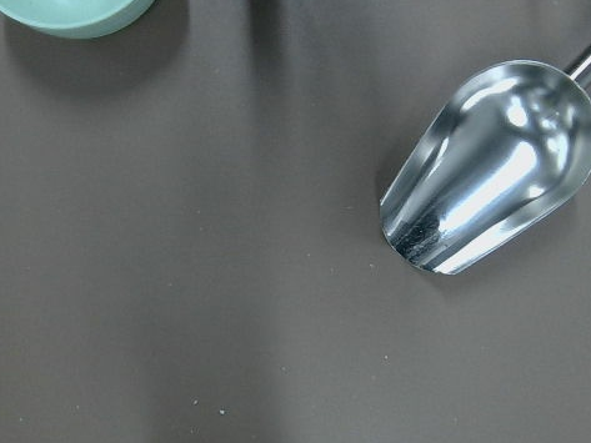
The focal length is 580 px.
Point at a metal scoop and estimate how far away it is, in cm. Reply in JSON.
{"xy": [506, 152], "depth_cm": 37.3}
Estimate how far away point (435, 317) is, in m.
0.391
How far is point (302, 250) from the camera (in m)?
0.399
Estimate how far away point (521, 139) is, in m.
0.373
